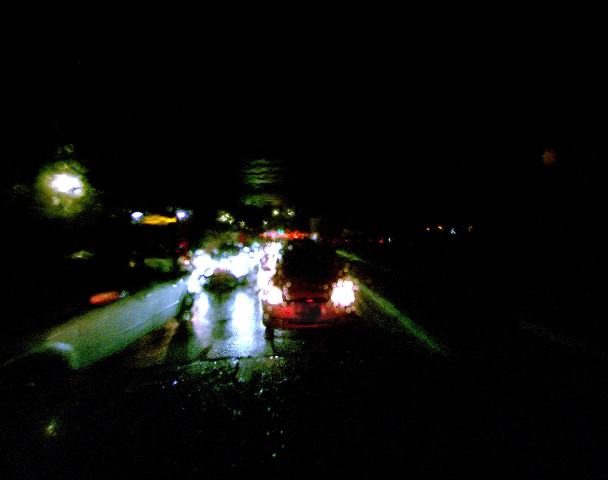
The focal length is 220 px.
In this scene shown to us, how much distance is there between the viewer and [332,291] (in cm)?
370

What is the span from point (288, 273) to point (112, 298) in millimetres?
3190

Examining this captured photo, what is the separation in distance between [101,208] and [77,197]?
4.52 ft

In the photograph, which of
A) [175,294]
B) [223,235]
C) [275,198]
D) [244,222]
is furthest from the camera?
[244,222]

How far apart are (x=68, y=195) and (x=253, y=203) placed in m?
12.0

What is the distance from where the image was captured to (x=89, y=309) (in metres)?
2.56

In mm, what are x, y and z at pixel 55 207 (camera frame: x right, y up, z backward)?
(-11757, 1562, -10798)

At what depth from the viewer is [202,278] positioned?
805 centimetres

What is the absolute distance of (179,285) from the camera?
165 inches

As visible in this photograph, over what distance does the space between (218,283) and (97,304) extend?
17.8 ft

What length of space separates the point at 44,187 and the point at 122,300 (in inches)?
492

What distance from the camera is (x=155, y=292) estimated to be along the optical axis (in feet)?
11.6

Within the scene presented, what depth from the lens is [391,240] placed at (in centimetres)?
5830

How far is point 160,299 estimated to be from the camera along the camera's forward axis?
360 cm

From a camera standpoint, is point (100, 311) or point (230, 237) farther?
point (230, 237)

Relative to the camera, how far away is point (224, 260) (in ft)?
27.3

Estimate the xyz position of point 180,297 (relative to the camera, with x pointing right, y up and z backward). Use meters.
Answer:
(-2.29, -1.05, -4.16)

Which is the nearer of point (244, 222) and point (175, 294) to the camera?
point (175, 294)

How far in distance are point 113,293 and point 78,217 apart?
43.1 ft

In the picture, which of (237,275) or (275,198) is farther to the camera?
(275,198)

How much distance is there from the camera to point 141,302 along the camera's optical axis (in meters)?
3.23

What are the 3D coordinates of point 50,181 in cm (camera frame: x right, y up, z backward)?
(-1178, 272, -1064)

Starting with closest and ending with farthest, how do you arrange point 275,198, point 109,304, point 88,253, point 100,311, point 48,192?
point 100,311, point 109,304, point 48,192, point 88,253, point 275,198
